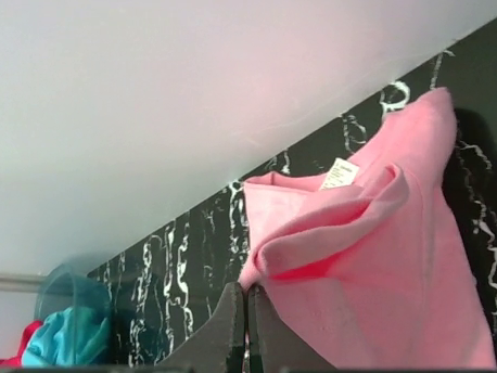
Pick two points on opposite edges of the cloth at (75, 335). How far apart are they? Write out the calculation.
True size ~ 12.0 cm
Edges: (32, 337), (109, 335)
Size in pixels = sqrt((109 - 32)**2 + (337 - 335)**2) = 77 px
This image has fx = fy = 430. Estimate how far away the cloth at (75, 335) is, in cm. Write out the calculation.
Depth = focal length * true size / size in pixels = 430 * 12.0 / 77 = 67.0 cm
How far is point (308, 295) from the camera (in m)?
0.178
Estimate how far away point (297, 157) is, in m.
0.438
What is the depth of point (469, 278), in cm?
27.7
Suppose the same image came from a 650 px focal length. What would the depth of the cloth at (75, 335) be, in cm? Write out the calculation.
Depth = focal length * true size / size in pixels = 650 * 12.0 / 77 = 101.3 cm
